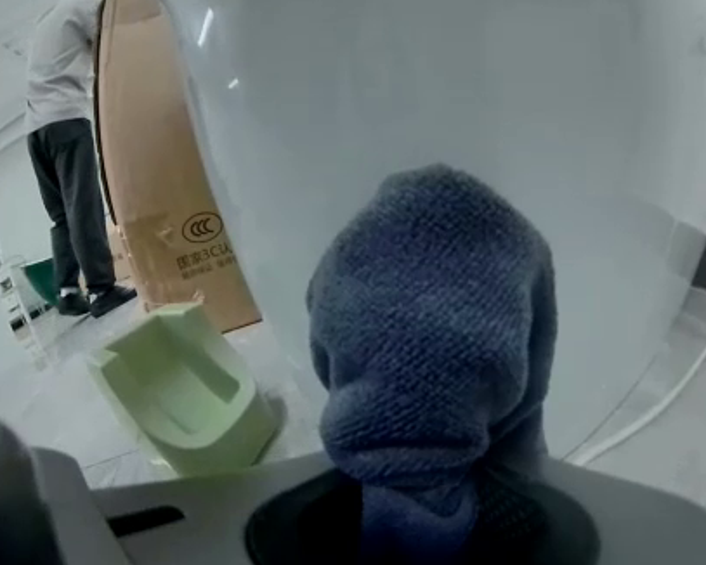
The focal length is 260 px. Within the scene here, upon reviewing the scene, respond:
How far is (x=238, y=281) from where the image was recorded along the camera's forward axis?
43.4cm

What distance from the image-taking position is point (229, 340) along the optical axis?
1.385 feet

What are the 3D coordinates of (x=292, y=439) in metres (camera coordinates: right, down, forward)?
(-0.061, 0.140, 0.220)

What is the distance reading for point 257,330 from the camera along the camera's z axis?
0.433 m

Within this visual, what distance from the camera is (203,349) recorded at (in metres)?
0.210

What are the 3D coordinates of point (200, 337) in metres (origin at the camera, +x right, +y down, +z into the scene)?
(-0.125, 0.041, 0.208)

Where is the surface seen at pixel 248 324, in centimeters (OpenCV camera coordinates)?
(-18.0, 6.9, 45.3)

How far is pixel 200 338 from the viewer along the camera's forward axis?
8.18 inches

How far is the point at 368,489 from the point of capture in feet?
0.214

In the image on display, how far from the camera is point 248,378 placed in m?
0.207

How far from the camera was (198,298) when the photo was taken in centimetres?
42.0

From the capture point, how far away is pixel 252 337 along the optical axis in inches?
16.40
